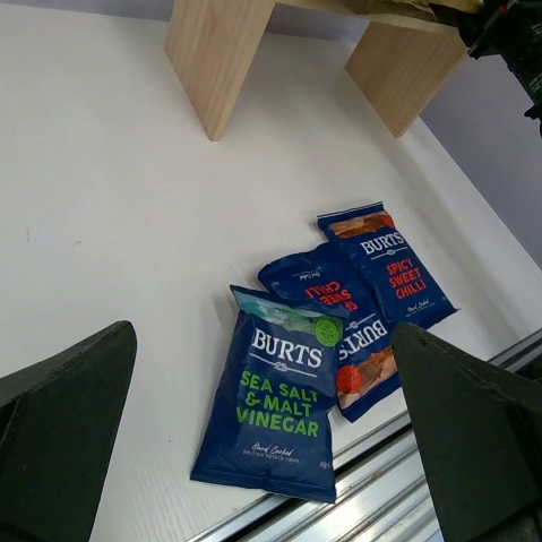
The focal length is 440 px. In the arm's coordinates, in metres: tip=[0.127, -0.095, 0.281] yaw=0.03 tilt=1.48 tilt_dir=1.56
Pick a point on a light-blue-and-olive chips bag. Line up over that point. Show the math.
Light-blue-and-olive chips bag: at (267, 438)
Spot straight below the gripper: (140, 477)
Gap right in the picture ≈ 0.101 m
Gap up in the picture ≈ 0.035 m
Picture right, in the arm's axes = (cos(yaw), sin(yaw)) = (cos(0.03), sin(0.03)) = (1.000, 0.030)
Picture up, in the arm's axes = (-sin(yaw), cos(yaw)) = (-0.030, 1.000)
Move = gap right · picture right + gap up · picture up = 0.101 · (1.000, 0.030) + 0.035 · (-0.030, 1.000) = (0.100, 0.038) m
New position = tip + move = (0.127, -0.095) + (0.100, 0.038) = (0.227, -0.057) m
Length of the move = √(0.100² + 0.038²) = 0.107 m
Lined up before moving (within 0.02 m)? 0.107 ≥ 0.02, so no
